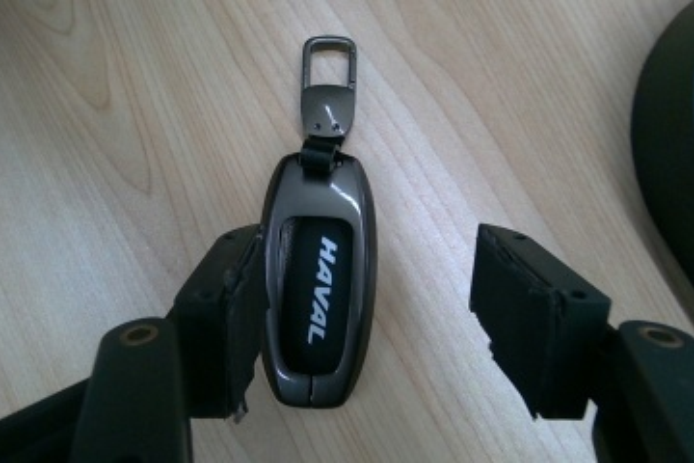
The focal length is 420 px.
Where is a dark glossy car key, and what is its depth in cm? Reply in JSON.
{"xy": [319, 213], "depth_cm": 14.2}
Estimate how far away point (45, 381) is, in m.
0.158
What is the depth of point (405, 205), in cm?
16.1
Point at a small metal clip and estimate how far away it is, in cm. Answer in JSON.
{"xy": [328, 101], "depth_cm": 15.7}
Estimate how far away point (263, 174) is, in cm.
16.4
